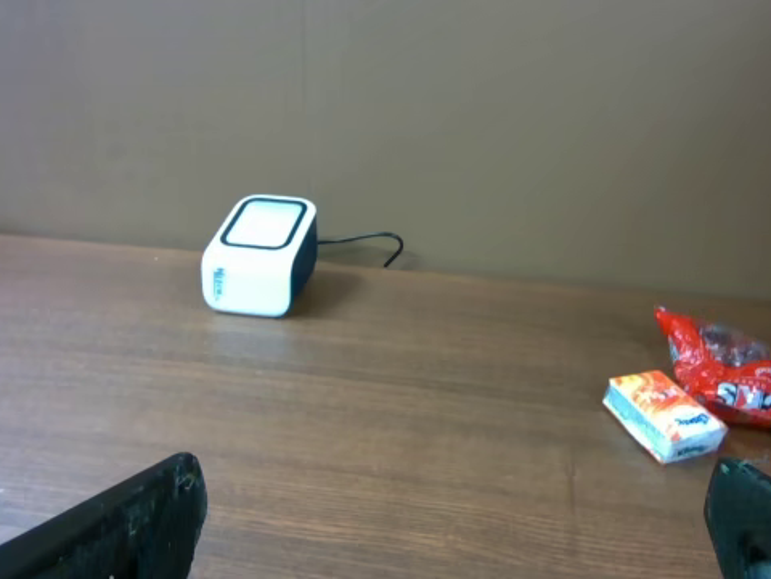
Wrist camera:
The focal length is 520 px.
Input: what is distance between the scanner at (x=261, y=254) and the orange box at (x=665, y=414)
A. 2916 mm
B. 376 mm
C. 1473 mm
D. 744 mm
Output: B. 376 mm
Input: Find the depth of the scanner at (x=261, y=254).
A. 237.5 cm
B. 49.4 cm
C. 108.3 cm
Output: B. 49.4 cm
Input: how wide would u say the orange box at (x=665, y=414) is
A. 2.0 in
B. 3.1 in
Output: A. 2.0 in
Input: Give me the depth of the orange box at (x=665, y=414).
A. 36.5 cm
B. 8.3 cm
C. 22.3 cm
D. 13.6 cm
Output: A. 36.5 cm
